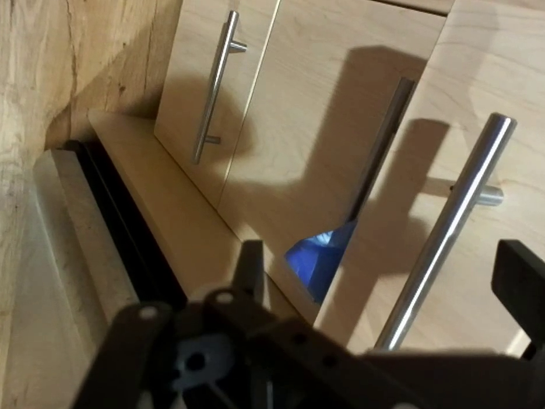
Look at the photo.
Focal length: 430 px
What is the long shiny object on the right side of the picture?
It is a silver metal bar handle on a light wood cabinet front.
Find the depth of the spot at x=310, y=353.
8.6 cm
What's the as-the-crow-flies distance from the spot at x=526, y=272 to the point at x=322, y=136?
30.1 cm
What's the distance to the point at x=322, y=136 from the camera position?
41.7 cm
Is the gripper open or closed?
Open, with its fingers apart.
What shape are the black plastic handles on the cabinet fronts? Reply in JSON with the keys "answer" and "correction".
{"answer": "straight round bars", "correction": "The handles are shiny silver metal, not black plastic."}
